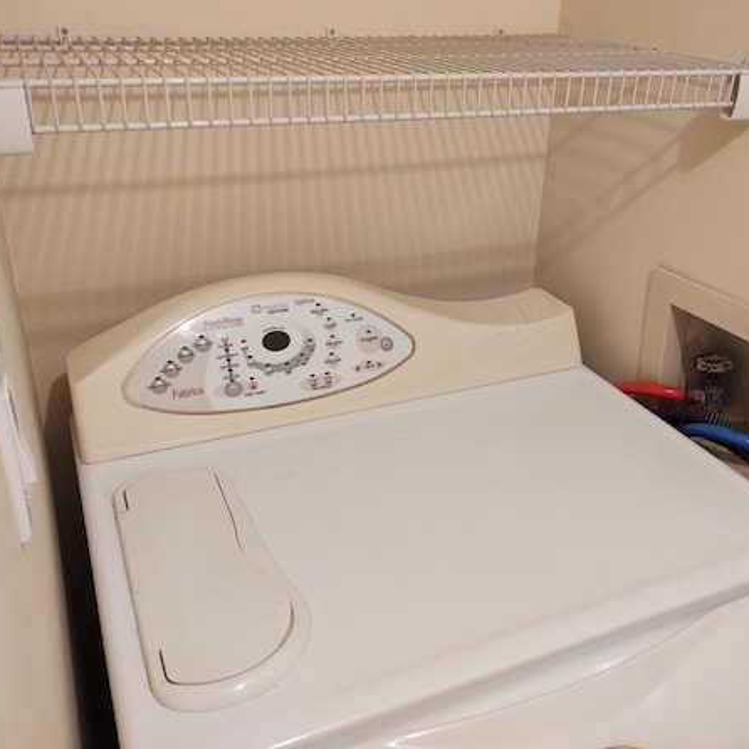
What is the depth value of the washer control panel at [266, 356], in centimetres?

around 122.5 cm

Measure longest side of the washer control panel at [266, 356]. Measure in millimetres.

around 330 mm

